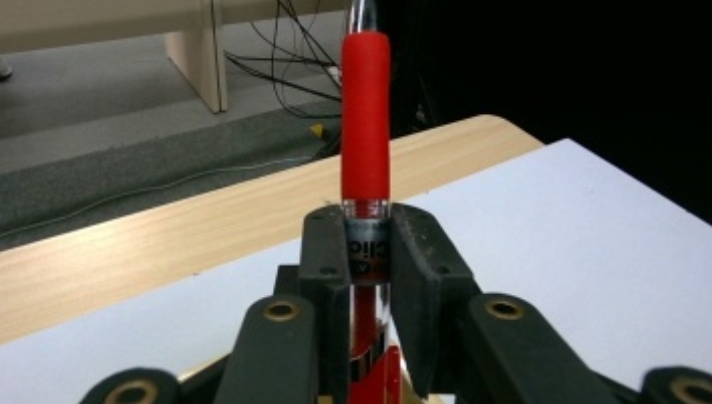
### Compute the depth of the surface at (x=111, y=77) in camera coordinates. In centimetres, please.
177 centimetres

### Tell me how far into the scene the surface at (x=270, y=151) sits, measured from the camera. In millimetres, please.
1521 millimetres

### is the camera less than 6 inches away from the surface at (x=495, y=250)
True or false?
false

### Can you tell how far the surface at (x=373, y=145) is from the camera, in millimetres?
91 millimetres

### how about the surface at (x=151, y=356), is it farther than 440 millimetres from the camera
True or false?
false

